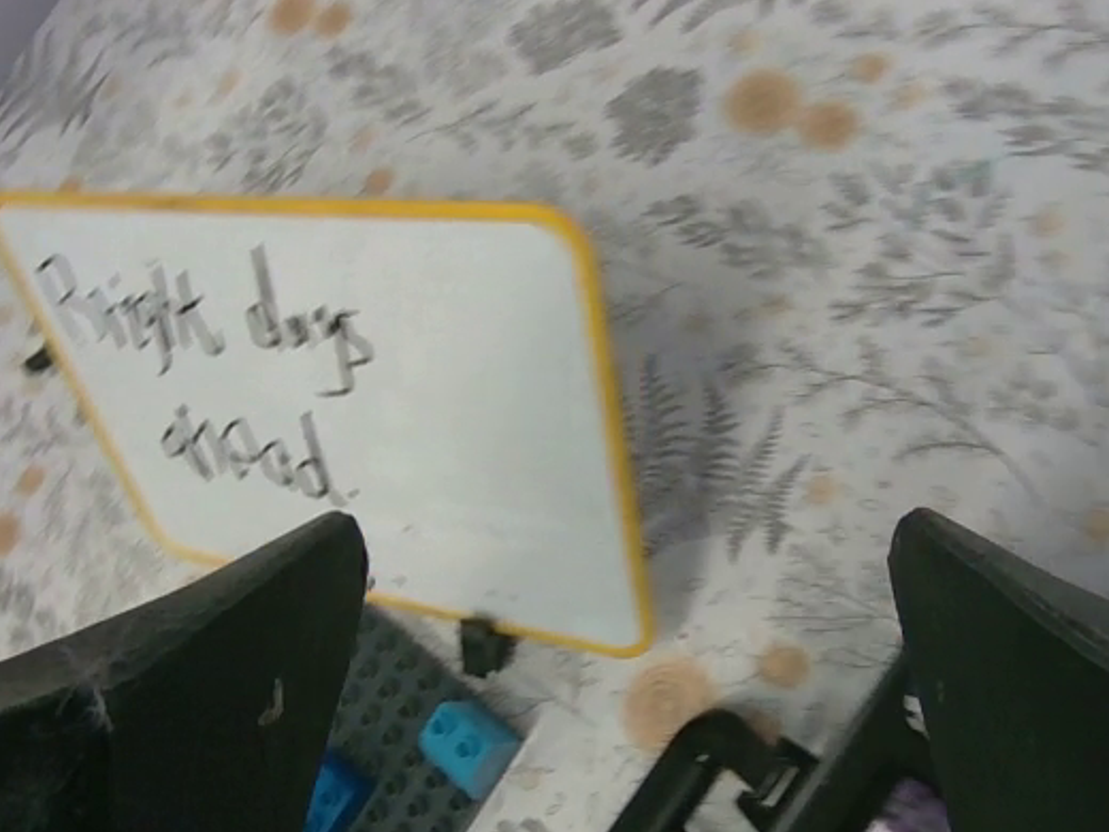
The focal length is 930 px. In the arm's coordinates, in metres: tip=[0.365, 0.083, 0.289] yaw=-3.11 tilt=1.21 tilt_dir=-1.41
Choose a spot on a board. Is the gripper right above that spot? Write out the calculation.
Board: pixel (331, 357)
Spot straight below the gripper: (846, 645)
Error right in the picture ~ -0.180 m
Error up in the picture ~ 0.109 m
Picture right, in the arm's axes = (cos(yaw), sin(yaw)) = (cos(-3.11), sin(-3.11)) = (-1.000, -0.032)
Picture up, in the arm's axes = (-sin(yaw), cos(yaw)) = (0.032, -1.000)
Move = error right * picture right + error up * picture up = -0.180 * (-1.000, -0.032) + 0.109 * (0.032, -1.000) = (0.183, -0.103) m
Goal = tip + move = (0.365, 0.083) + (0.183, -0.103) = (0.548, -0.020) m
Distance to move = sqrt(0.183**2 + (-0.103)**2) = 0.210 m
Lined up (within 0.02 m)? 0.210 >= 0.02, so no
